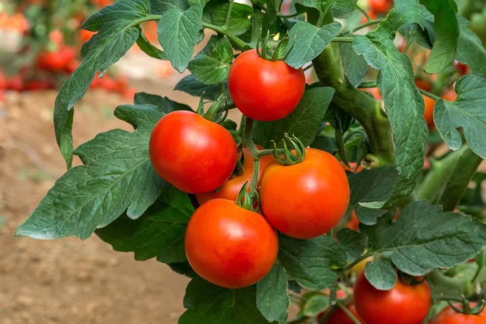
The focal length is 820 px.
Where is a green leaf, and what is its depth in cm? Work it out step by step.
Position in the image: (398, 105)
Opposite edges: (380, 24), (412, 190)
Size in pixels = sqrt((412 - 380)^2 + (190 - 24)^2) = 169 px
Actual size: about 12.1 cm
Depth = focal length * actual size / size in pixels = 820 * 12.1 / 169 = 58.7 cm
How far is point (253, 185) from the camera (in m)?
0.624
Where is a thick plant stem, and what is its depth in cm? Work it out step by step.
Position in the image: (356, 103)
Opposite edges: (311, 17), (394, 162)
Size in pixels = sqrt((394 - 311)^2 + (162 - 17)^2) = 167 px
Actual size: about 15.0 cm
Depth = focal length * actual size / size in pixels = 820 * 15.0 / 167 = 73.7 cm
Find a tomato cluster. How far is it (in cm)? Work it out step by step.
Position in the image: (221, 184)
Opposite edges: (244, 52), (248, 285)
Size in pixels = sqrt((248 - 244)^2 + (285 - 52)^2) = 233 px
Actual size: about 17.5 cm
Depth = focal length * actual size / size in pixels = 820 * 17.5 / 233 = 61.6 cm
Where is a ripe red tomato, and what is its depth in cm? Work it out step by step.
Position in the image: (230, 244)
Opposite edges: (189, 221), (270, 267)
Size in pixels = sqrt((270 - 189)^2 + (267 - 221)^2) = 93 px
Actual size: about 7.1 cm
Depth = focal length * actual size / size in pixels = 820 * 7.1 / 93 = 62.6 cm
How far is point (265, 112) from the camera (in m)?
0.604
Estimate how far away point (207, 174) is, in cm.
60.9
